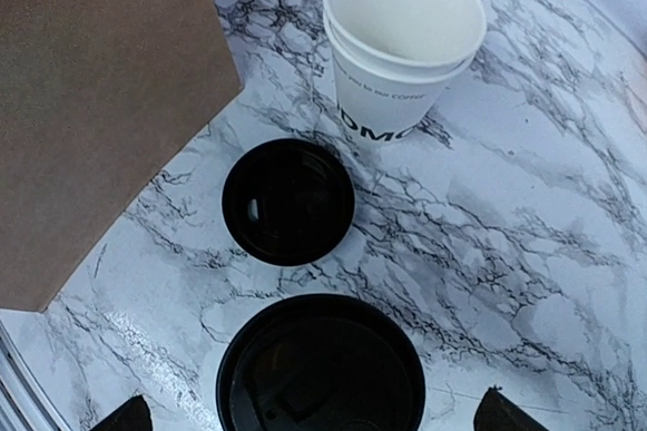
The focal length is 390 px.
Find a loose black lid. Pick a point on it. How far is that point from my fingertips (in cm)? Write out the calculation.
Where the fingertips would meet: at (314, 423), depth ≈ 9.4 cm
Loose black lid: at (287, 201), depth ≈ 27.3 cm
Ahead = object depth - fingertip depth = 27.3 - 9.4 = 17.9 cm
Right of the fingertips ≈ -1.7 cm
Down from the fingertips ≈ -7.1 cm
Distance = √(ahead² + right² + down²) = √(17.9² + (-1.7)² + (-7.1)²) = 19.3 cm
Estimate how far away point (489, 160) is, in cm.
28.7
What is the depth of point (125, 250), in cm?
27.5
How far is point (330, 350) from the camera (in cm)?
14.3
